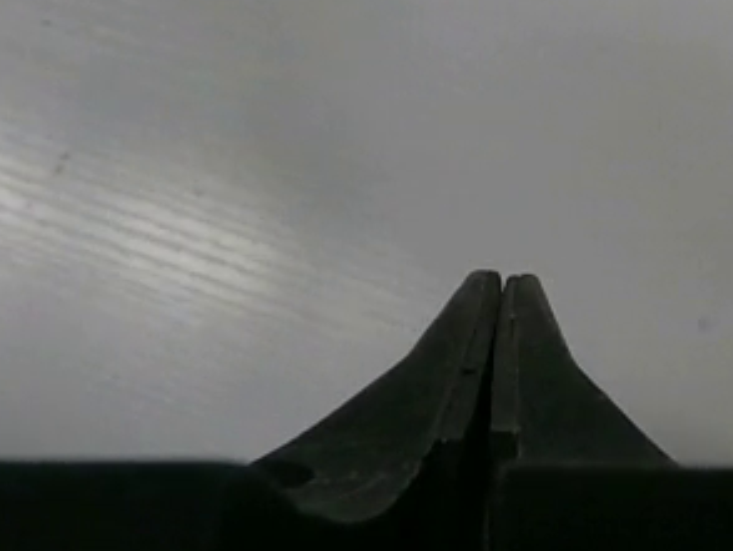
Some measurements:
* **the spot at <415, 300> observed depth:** 0.28 meters
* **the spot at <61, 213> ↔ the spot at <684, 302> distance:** 0.17 meters
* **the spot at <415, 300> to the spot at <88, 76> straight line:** 0.11 meters
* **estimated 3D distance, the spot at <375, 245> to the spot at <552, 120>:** 0.06 meters
